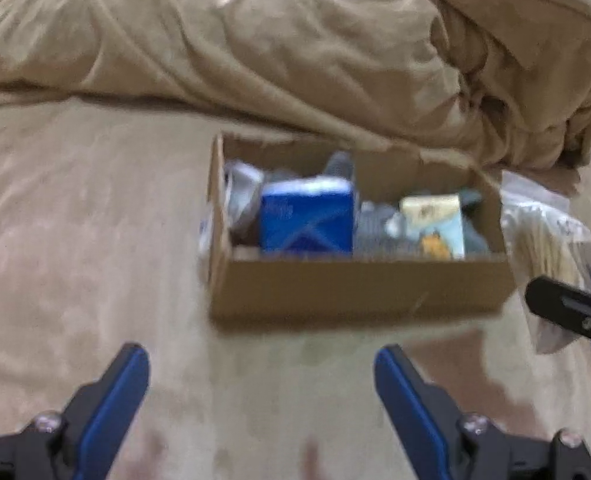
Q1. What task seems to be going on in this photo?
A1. Items seem to be getting packed into or taken out of a cardboard box.

Q2. Estimate depth: the spot at pixel (16,333). Measure in m.
A2. ~0.176 m

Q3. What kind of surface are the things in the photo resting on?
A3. A beige fabric surface, like a bed

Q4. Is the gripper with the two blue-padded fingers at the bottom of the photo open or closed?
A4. Open

Q5. Depth estimate for the brown cardboard box @ (357,289), please. Measure in m.
A5. ~0.213 m

Q6. Tell me the distance between the spot at pixel (255,301) and the brown cardboard box @ (357,289). Measure in m.
A6. ~0.061 m

